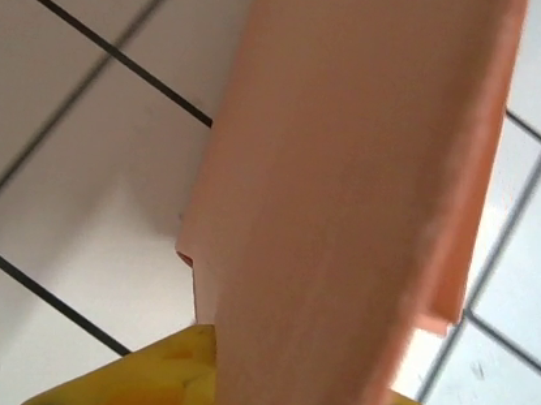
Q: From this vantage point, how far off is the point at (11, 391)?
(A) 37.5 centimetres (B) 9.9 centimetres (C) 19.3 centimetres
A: C
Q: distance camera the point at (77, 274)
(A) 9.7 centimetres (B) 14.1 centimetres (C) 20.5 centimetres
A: C
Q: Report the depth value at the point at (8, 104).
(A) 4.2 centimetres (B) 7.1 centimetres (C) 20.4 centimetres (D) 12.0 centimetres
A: C
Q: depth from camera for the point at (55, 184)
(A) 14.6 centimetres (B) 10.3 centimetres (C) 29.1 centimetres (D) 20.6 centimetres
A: D
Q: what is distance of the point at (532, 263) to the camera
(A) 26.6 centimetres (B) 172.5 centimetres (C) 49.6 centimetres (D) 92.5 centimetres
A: A
